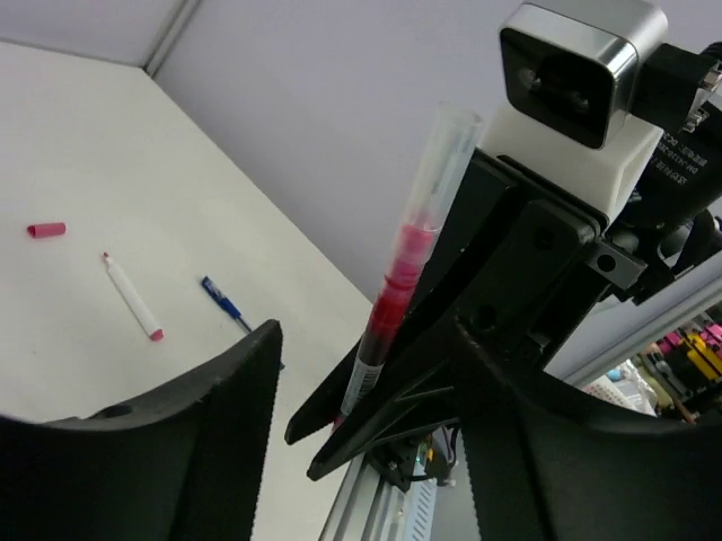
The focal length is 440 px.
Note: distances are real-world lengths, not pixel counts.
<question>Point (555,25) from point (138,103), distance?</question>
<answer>773 mm</answer>
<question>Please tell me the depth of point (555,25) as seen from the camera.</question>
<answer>124 mm</answer>
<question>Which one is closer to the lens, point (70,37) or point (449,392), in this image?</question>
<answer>Point (449,392)</answer>
